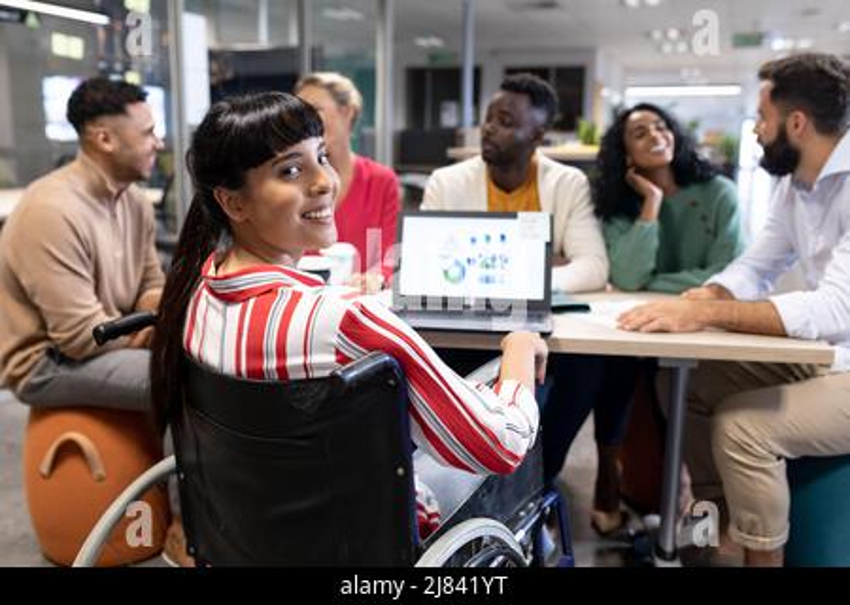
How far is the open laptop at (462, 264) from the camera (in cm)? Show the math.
Endpoints: (394, 272), (552, 272)
Real size ≈ 33.9 cm
Size in pixels = 552 - 394 = 158 px
Focal length ≈ 740 px
Distance = focal length × real size / size in pixels = 740 × 33.9 / 158 = 158.8 cm
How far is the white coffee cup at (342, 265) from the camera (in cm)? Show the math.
Endpoints: (339, 242), (339, 284)
Real size ≈ 10.3 cm
Size in pixels = 284 - 242 = 42 px
Distance = focal length × real size / size in pixels = 740 × 10.3 / 42 = 181.5 cm
